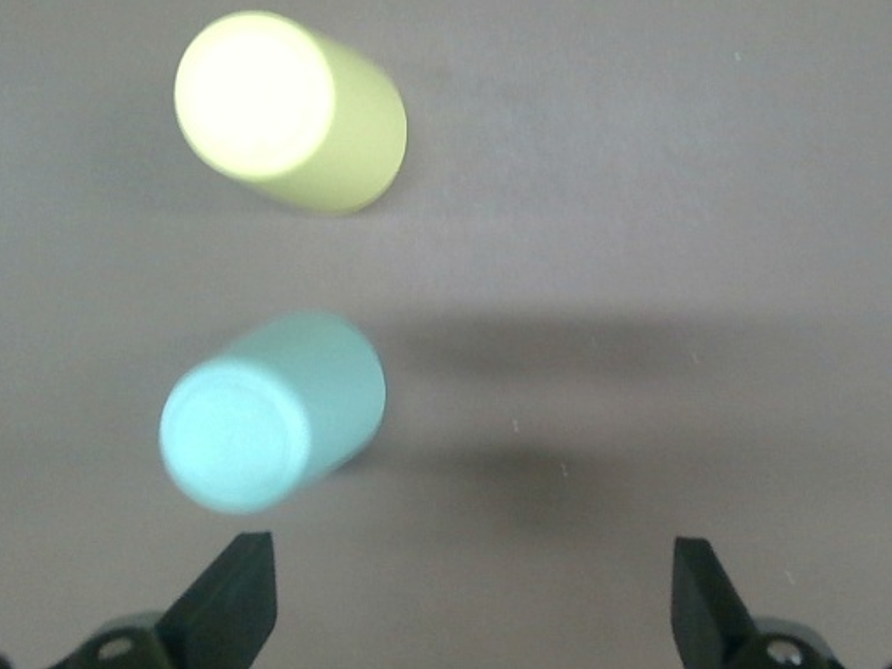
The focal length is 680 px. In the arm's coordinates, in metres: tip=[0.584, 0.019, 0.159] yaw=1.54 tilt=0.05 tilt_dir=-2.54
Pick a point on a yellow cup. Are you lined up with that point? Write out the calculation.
Yellow cup: pixel (284, 111)
Going straight down, the gripper lands at: (510, 407)
Offset right in the picture: about -0.071 m
Offset up in the picture: about 0.123 m
Picture right, in the arm's axes = (cos(yaw), sin(yaw)) = (cos(1.54), sin(1.54)) = (0.031, 1.000)
Picture up, in the arm's axes = (-sin(yaw), cos(yaw)) = (-1.000, 0.031)
Move = offset right * picture right + offset up * picture up = -0.071 * (0.031, 1.000) + 0.123 * (-1.000, 0.031) = (-0.125, -0.067) m
Goal = tip + move = (0.584, 0.019) + (-0.125, -0.067) = (0.459, -0.048) m
Length of the move = sqrt((-0.125)^2 + (-0.067)^2) = 0.142 m
Lined up (within 0.02 m)? 0.142 >= 0.02, so no
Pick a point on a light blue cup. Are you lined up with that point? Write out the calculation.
Light blue cup: pixel (284, 405)
Going straight down, the gripper lands at: (510, 407)
Offset right in the picture: about -0.076 m
Offset up in the picture: about 0.021 m
Picture right, in the arm's axes = (cos(yaw), sin(yaw)) = (cos(1.54), sin(1.54)) = (0.031, 1.000)
Picture up, in the arm's axes = (-sin(yaw), cos(yaw)) = (-1.000, 0.031)
Move = offset right * picture right + offset up * picture up = -0.076 * (0.031, 1.000) + 0.021 * (-1.000, 0.031) = (-0.023, -0.075) m
Goal = tip + move = (0.584, 0.019) + (-0.023, -0.075) = (0.561, -0.056) m
Length of the move = sqrt((-0.023)^2 + (-0.075)^2) = 0.078 m
Lined up (within 0.02 m)? 0.078 >= 0.02, so no
